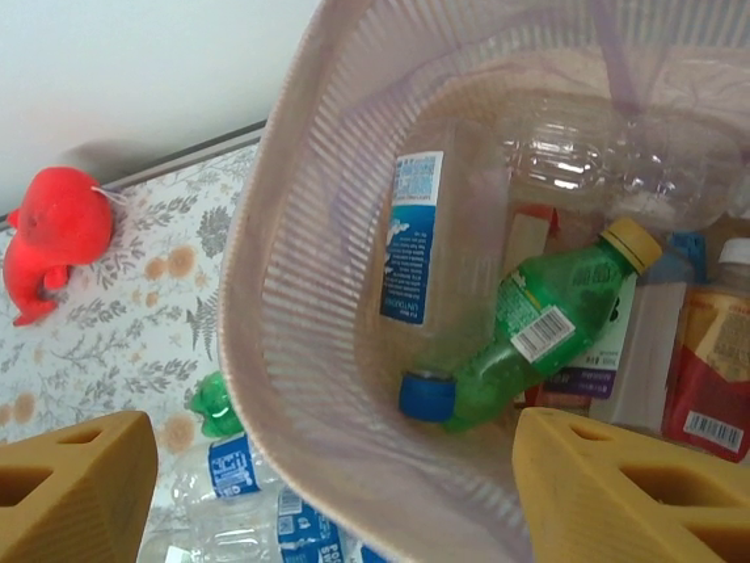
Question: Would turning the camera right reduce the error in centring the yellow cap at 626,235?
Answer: yes

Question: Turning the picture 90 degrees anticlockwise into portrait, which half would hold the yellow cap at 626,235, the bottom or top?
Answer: top

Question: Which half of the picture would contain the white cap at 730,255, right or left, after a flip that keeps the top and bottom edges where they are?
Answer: left

